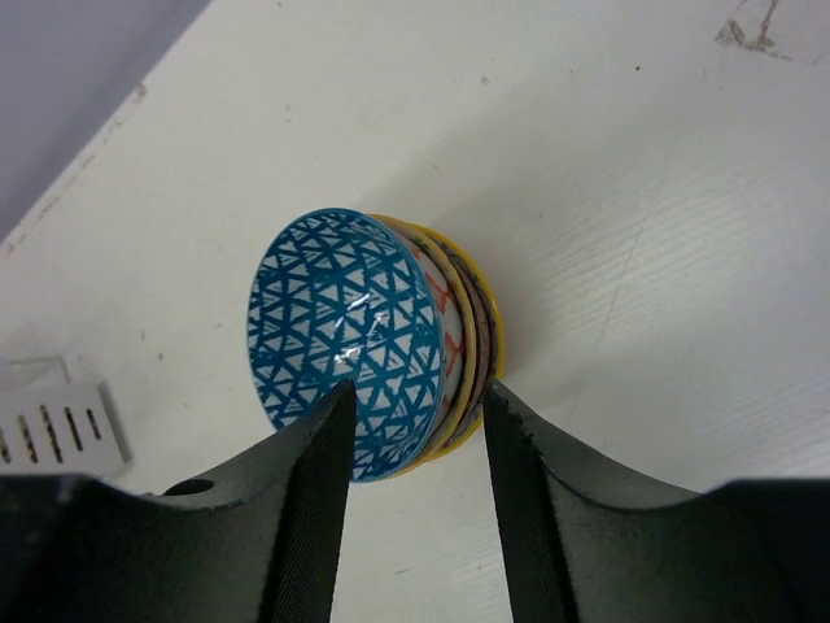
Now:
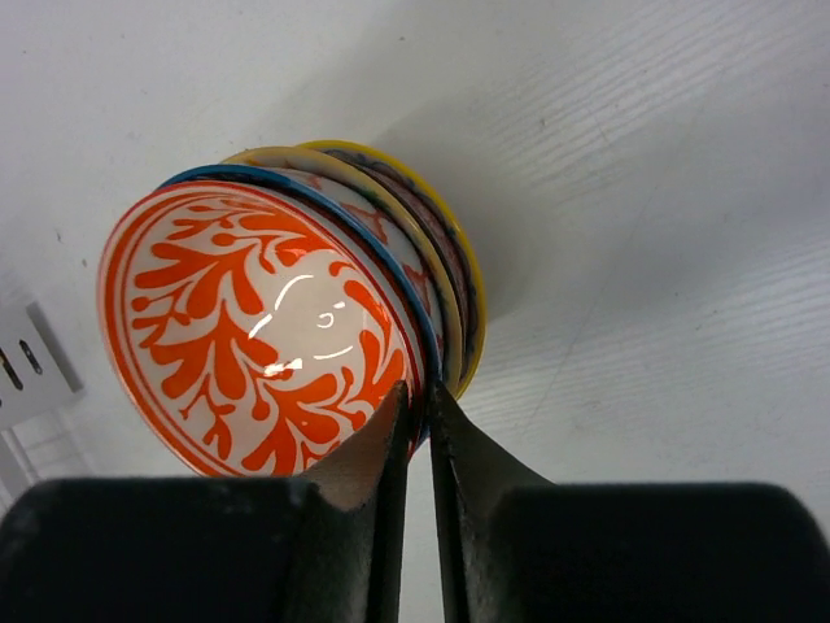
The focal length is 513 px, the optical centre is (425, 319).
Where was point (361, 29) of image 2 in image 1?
[409, 157]
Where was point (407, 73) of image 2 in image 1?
[441, 184]
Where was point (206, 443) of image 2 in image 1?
hidden
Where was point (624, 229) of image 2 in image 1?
[608, 288]
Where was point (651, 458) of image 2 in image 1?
hidden
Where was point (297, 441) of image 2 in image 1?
hidden
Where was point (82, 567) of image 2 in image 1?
on the gripper
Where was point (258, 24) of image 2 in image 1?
[333, 156]
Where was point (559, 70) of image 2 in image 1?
[551, 178]
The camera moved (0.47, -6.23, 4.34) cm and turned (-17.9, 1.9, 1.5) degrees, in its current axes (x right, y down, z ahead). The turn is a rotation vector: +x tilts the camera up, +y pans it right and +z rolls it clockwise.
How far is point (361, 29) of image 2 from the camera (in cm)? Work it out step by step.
Match in image 1: (409, 157)
Lens distortion: small
With the camera's turn undone = (409, 157) rotated by (17.9, -1.9, -1.5) degrees = (380, -46)
Shift in y = -46 - 29 = -75 px
Pixels from centre = -46 - 319 = -365 px
Depth = (focal length * move down - pixels from centre * move ahead) / shift = (513 * (-6.23) - (-365) * 4.34) / (-75) = (-3195.99 - (-1584.1)) / (-75) = -1611.89 / (-75) = 21.5 cm
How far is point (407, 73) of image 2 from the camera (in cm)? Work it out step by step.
Match in image 1: (441, 184)
Lens distortion: small
With the camera's turn undone = (441, 184) rotated by (17.9, -1.9, -1.5) degrees = (419, -10)
Shift in y = -10 - 73 = -83 px
Pixels from centre = -10 - 319 = -329 px
Depth = (focal length * move down - pixels from centre * move ahead) / shift = (513 * (-6.23) - (-329) * 4.34) / (-83) = (-3195.99 - (-1427.86)) / (-83) = -1768.13 / (-83) = 21.3 cm
